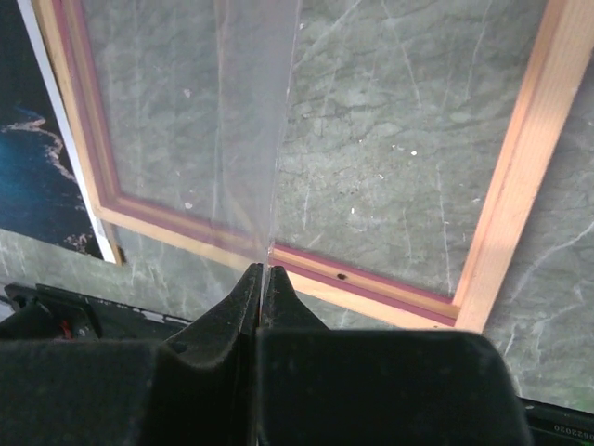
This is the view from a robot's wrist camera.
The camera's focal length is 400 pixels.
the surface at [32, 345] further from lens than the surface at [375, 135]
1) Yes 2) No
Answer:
2) No
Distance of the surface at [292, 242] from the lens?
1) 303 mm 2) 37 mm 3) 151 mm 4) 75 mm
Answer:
1) 303 mm
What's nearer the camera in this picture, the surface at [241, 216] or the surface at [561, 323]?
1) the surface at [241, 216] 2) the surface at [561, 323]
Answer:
2) the surface at [561, 323]
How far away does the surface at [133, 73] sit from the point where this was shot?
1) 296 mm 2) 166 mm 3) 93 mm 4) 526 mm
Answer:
1) 296 mm
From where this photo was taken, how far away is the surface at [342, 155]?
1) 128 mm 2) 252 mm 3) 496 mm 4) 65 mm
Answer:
2) 252 mm
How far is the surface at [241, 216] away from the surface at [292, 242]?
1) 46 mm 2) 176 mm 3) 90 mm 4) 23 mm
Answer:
1) 46 mm
